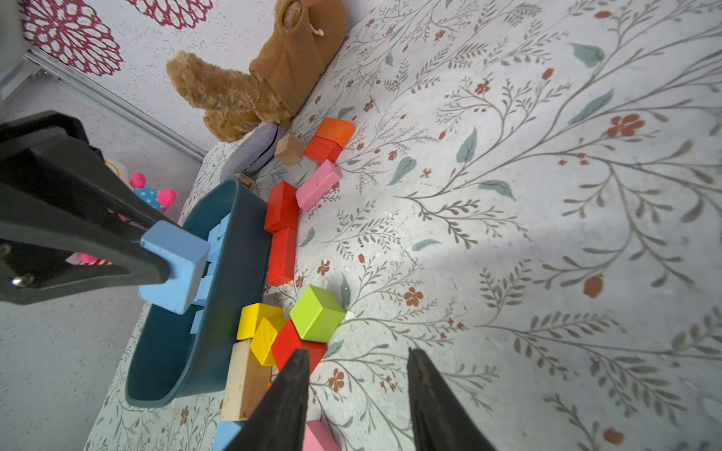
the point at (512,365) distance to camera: 140 mm.
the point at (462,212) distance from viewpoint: 193 mm.
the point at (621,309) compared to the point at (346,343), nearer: The point at (621,309).
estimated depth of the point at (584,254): 140 mm.
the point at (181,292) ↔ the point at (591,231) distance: 233 mm.
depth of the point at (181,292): 141 mm.
